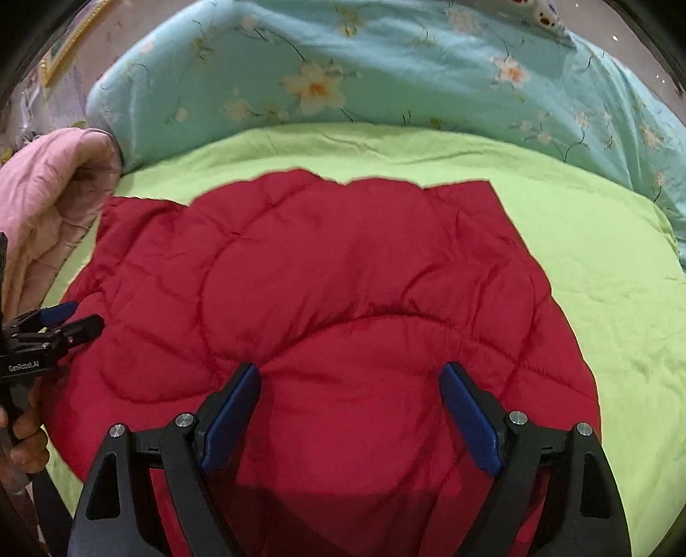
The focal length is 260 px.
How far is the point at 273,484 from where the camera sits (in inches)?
3.23

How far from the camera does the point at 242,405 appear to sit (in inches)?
3.45

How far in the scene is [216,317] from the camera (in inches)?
4.77

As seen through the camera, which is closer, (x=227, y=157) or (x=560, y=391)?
(x=560, y=391)

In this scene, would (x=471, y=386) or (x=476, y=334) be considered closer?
(x=471, y=386)

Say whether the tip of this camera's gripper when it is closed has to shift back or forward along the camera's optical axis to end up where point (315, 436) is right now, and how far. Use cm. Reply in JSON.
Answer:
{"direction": "back", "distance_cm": 3.6}

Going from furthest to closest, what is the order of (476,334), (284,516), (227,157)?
(227,157) → (476,334) → (284,516)

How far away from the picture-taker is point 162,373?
104 millimetres

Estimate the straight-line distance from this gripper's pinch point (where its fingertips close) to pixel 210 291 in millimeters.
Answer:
85

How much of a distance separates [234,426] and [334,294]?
7.3cm

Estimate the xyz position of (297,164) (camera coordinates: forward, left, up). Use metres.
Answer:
(0.378, 0.080, 0.205)

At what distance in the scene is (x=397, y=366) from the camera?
10.7 centimetres

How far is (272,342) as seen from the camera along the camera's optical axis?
11.5 centimetres

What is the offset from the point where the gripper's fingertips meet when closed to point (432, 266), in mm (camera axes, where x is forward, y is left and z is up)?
(1, -42, 51)

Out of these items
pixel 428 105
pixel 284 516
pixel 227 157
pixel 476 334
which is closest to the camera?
pixel 284 516

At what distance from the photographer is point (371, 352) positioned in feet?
0.359

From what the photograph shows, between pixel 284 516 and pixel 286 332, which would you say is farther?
pixel 286 332

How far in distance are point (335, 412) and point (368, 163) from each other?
367 mm

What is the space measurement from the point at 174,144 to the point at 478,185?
0.582m

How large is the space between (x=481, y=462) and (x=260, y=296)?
11.7 centimetres

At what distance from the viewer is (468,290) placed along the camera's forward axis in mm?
122

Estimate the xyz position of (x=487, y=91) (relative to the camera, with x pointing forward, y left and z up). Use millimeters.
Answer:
(278, -219, 316)

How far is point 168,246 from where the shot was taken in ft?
0.581

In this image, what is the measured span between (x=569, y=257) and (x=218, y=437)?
33.8 centimetres

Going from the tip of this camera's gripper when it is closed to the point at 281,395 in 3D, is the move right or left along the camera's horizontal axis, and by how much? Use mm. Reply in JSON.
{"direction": "left", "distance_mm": 29}

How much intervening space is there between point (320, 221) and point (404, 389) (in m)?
0.102

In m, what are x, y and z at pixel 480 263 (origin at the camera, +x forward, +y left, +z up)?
(0.134, -0.074, 0.017)
